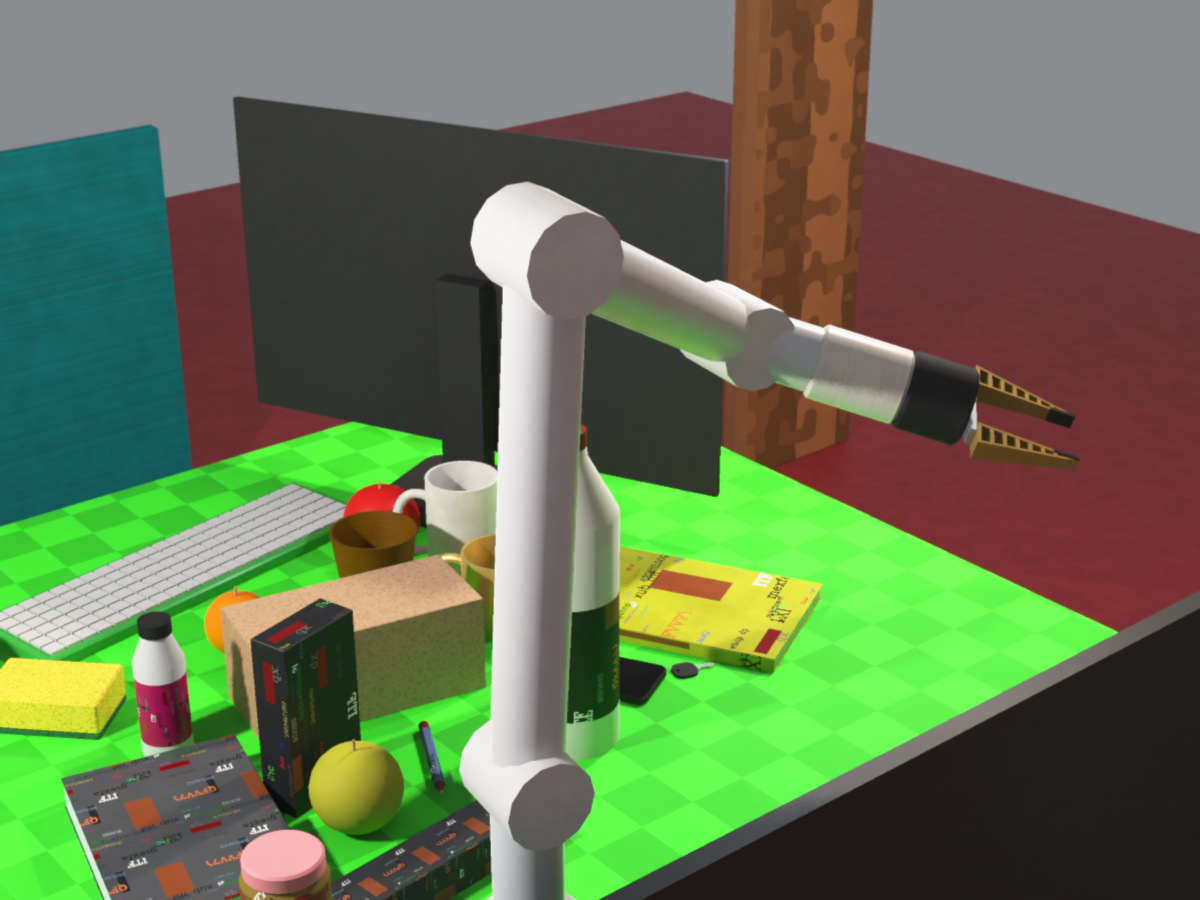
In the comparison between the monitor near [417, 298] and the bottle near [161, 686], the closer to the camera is the bottle.
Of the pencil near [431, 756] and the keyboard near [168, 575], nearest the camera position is the pencil.
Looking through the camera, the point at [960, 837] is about 5.3 feet away.
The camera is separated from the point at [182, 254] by 19.7 feet.
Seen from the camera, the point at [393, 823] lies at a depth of 5.4 feet.
